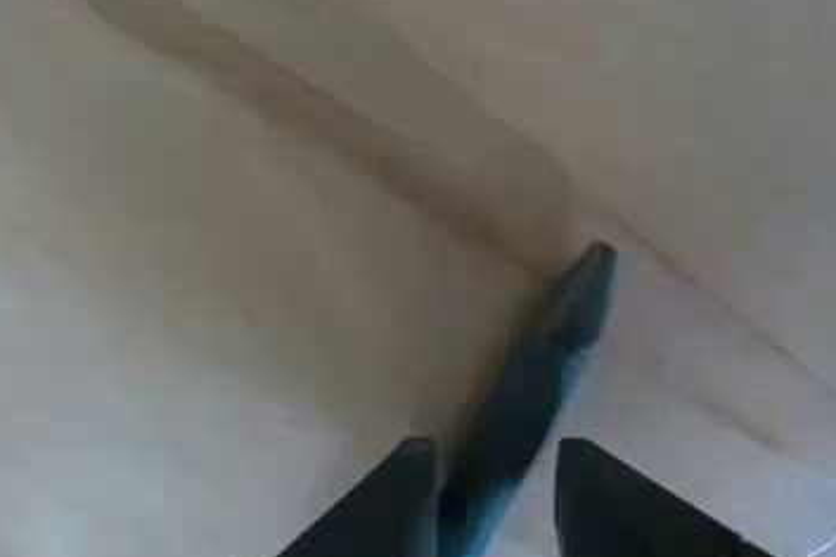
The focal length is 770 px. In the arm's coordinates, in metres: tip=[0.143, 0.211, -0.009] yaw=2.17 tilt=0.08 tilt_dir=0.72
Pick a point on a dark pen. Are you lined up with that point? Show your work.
Dark pen: pixel (552, 337)
Going straight down, the gripper lands at: (495, 465)
Gap right in the image ≈ 0.007 m
Gap up in the image ≈ 0.019 m
Image right, in the arm's axes = (cos(yaw), sin(yaw)) = (cos(2.17), sin(2.17)) = (-0.564, 0.826)
Image up, in the arm's axes = (-sin(yaw), cos(yaw)) = (-0.826, -0.564)
Move = gap right × image right + gap up × image up = 0.007 × (-0.564, 0.826) + 0.019 × (-0.826, -0.564) = (-0.020, -0.005) m
New position = tip + move = (0.143, 0.211) + (-0.020, -0.005) = (0.123, 0.206) m
Length of the move = √((-0.020)² + (-0.005)²) = 0.021 m
Lined up (within 0.02 m)? 0.021 ≥ 0.02, so no
